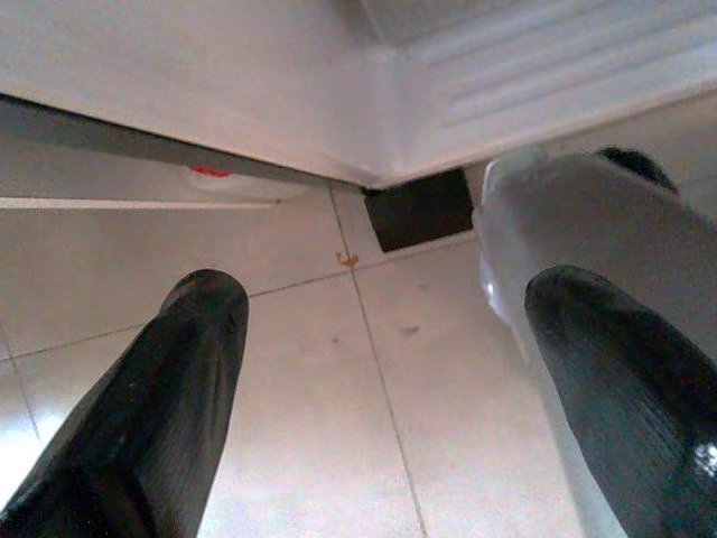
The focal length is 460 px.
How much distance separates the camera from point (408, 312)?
1.858 feet

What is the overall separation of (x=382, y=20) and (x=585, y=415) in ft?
1.271

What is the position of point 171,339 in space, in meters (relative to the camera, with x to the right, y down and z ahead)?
(-0.030, 0.011, 0.071)

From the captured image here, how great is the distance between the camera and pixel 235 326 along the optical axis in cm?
9.1

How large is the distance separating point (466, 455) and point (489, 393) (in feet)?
0.283

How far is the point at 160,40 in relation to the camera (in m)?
0.134

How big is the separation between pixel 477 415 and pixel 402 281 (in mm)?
188

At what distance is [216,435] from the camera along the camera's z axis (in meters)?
0.081

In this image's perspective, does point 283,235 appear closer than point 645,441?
No

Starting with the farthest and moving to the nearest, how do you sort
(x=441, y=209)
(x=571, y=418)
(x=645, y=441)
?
1. (x=441, y=209)
2. (x=571, y=418)
3. (x=645, y=441)

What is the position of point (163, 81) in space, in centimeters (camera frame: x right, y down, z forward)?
(-5.9, -5.6, 13.4)

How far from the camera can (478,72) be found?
415mm

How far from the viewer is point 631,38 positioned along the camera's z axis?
0.382 metres

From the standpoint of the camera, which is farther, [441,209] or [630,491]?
[441,209]

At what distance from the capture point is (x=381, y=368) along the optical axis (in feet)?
1.920

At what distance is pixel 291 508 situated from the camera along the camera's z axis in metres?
0.644

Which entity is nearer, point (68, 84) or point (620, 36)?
point (68, 84)

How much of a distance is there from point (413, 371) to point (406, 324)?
6.1cm

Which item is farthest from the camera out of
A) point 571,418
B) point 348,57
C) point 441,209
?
point 441,209

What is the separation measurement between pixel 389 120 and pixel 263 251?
255 millimetres

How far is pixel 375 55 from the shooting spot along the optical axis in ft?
1.364

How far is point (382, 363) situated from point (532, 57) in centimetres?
37.9

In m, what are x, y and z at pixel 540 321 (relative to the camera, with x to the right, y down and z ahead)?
(0.038, 0.011, 0.096)
